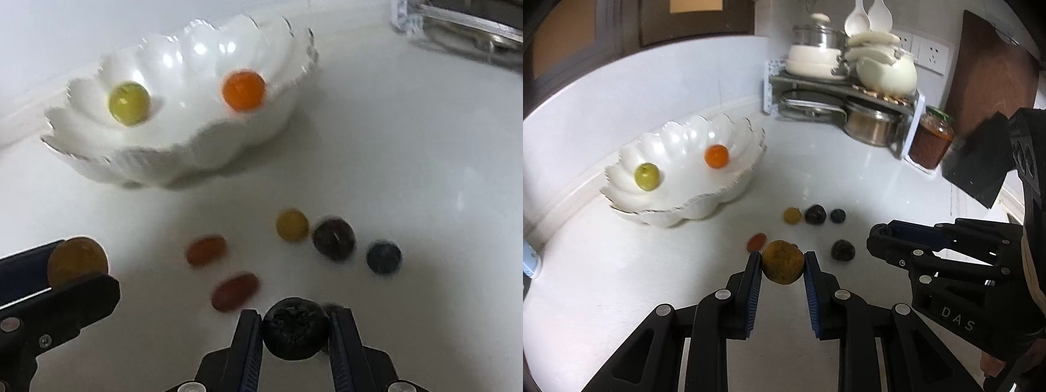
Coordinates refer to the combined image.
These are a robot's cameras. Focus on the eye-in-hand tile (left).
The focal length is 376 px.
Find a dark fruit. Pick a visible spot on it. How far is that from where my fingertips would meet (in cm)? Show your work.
Where the fingertips would meet: pixel (299, 322), depth ≈ 12.9 cm
Dark fruit: pixel (293, 327), depth ≈ 11.6 cm
Forward = object depth - fingertip depth = 11.6 - 12.9 = -1.3 cm
Right of the fingertips ≈ -0.2 cm
Down from the fingertips ≈ -0.2 cm
Straight-line distance = √(forward² + right² + down²) = √((-1.3)² + (-0.2)² + (-0.2)²) = 1.3 cm
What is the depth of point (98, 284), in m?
0.120
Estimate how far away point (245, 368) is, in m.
0.090
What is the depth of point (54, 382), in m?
0.196
